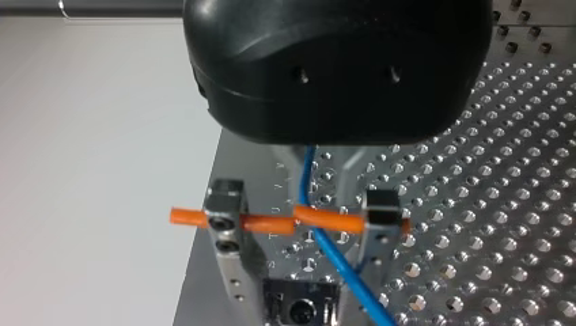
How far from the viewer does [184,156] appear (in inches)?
12.33

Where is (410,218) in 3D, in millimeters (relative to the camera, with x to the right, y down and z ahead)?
(76, 27, 265)

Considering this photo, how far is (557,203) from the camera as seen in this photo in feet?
0.884

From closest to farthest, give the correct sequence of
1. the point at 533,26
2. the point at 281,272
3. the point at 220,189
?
the point at 220,189 → the point at 281,272 → the point at 533,26

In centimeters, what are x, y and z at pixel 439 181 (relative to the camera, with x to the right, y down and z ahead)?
(10.2, 0.4, 28.7)

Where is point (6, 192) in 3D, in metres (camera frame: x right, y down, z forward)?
(-0.205, 0.012, 0.295)

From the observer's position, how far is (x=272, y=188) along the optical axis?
28.4 cm

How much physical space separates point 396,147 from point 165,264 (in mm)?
179

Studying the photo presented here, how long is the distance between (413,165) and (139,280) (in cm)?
19.7

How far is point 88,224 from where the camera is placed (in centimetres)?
27.4

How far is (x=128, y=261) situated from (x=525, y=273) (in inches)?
9.25

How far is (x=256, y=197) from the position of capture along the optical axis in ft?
0.916

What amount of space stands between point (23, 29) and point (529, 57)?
0.548 m

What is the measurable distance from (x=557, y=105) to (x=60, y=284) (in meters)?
0.382

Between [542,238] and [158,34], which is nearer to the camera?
[542,238]

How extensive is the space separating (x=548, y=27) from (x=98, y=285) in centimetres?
45.8

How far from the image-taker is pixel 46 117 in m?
0.350

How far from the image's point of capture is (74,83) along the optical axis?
38.5 cm

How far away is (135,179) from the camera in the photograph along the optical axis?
0.299 meters

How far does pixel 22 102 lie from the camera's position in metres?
0.368

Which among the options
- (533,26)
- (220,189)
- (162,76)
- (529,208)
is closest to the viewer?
(220,189)

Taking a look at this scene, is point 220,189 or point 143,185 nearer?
point 220,189

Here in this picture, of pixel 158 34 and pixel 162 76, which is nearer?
pixel 162 76
